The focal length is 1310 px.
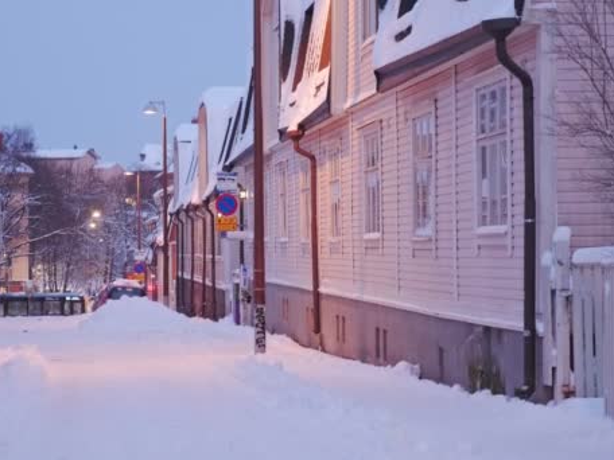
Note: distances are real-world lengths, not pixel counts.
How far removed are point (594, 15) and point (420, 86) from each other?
5382 mm

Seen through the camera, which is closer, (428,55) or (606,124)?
(606,124)

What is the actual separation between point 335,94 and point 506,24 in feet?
30.8

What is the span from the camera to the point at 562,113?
12903 millimetres

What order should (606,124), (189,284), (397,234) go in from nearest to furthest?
(606,124), (397,234), (189,284)

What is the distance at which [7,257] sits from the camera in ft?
252

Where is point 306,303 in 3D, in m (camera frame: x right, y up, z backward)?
(-0.01, -1.49, -26.60)

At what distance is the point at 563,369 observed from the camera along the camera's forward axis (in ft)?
40.3

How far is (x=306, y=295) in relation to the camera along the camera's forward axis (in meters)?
26.7

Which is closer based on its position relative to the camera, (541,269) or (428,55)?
(541,269)

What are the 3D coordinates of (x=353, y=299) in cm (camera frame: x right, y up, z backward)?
(77, -115, -2182)

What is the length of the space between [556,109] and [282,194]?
17723 mm

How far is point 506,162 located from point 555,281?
7.10 feet

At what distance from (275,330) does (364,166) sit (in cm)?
1047

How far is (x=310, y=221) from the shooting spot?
26.6 metres

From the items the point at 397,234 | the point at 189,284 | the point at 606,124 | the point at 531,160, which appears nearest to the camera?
the point at 606,124

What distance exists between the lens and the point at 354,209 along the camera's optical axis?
22.0 metres

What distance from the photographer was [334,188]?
2397cm

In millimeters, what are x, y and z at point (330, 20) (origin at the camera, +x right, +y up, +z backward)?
(410, 3646, -22890)

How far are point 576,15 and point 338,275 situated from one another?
11.4 metres

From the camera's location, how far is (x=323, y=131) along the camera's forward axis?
81.0 ft

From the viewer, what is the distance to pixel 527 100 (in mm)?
13123

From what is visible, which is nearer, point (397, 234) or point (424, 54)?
point (424, 54)
